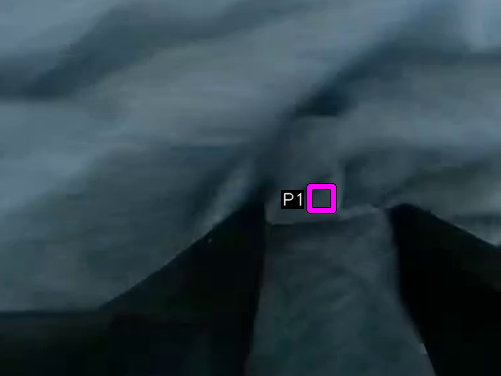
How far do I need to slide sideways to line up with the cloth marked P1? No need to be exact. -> 3 mm left
